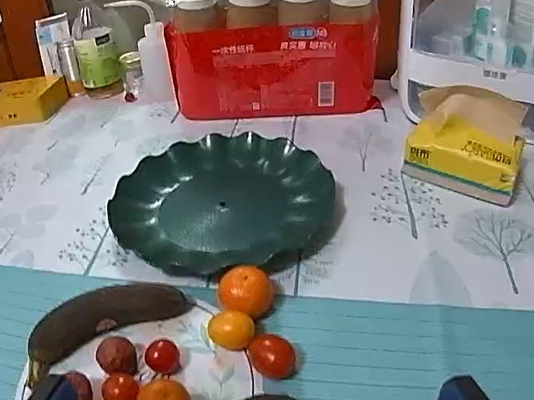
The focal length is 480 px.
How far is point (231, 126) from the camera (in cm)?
65.8
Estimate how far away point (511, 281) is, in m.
0.41
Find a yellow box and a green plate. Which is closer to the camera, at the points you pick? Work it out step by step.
Yellow box: at (12, 103), depth ≈ 72.1 cm
Green plate: at (210, 205), depth ≈ 51.1 cm
Compare the depths: 51.1 < 72.1
Closer: green plate
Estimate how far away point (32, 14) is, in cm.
78.1
